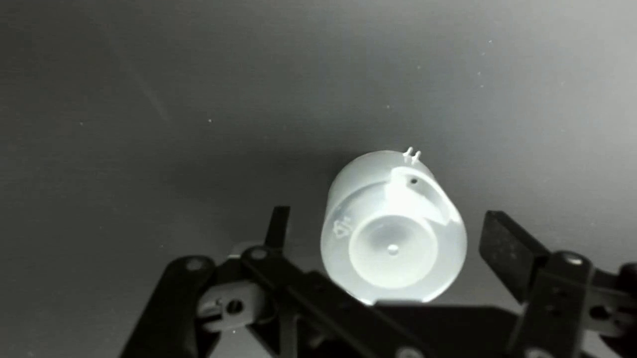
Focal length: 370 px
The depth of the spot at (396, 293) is 15.6 centimeters.
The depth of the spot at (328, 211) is 16.3 centimeters.
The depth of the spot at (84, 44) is 18.5 centimeters.
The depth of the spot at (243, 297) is 11.3 centimeters.
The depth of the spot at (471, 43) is 17.2 centimeters.
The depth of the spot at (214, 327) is 11.2 centimeters.
